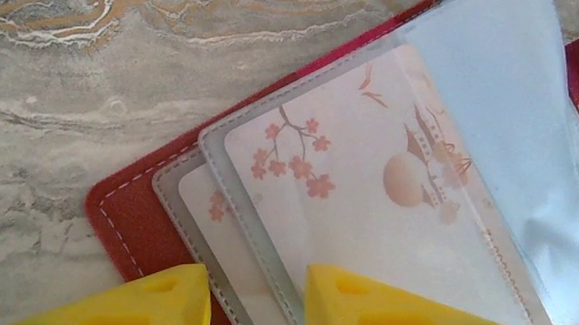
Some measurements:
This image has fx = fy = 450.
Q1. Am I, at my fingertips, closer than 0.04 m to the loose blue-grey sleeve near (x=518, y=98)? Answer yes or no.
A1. No.

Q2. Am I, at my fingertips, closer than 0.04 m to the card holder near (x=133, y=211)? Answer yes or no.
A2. Yes.

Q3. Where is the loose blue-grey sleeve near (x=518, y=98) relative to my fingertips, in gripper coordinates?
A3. Right 0.074 m, up 0.023 m, forward 0.048 m.

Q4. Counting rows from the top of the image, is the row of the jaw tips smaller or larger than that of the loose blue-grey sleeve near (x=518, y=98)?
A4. Larger.

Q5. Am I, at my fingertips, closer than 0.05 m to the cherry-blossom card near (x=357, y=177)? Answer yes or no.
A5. Yes.

